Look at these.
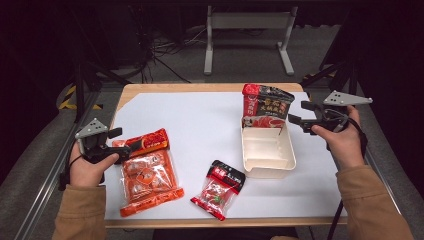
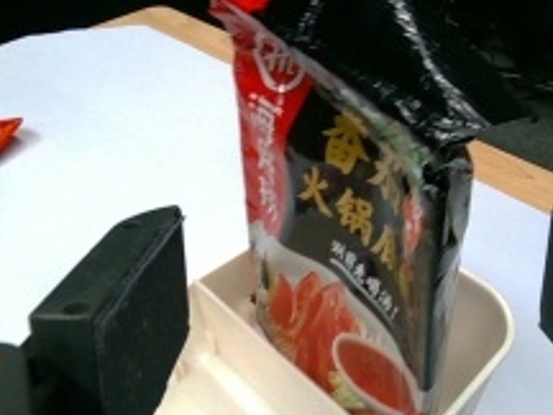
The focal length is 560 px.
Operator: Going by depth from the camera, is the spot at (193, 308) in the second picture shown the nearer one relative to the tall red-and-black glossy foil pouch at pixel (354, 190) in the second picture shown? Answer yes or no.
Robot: No
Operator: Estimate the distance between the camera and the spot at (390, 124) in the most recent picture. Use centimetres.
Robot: 12.5 centimetres
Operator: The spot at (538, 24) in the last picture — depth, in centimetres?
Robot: 159.3 centimetres
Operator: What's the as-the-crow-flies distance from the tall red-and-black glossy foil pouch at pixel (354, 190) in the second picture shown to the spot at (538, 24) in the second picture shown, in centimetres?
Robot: 168.3 centimetres
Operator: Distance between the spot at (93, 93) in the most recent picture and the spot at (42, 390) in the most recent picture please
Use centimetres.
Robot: 51.0 centimetres
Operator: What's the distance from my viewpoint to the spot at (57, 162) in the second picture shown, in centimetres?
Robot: 45.6 centimetres
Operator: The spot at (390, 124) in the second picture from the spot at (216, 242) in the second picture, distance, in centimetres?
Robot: 26.5 centimetres
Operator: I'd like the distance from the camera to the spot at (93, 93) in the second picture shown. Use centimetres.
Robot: 53.7 centimetres
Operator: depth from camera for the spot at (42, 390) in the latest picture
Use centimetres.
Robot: 6.6 centimetres
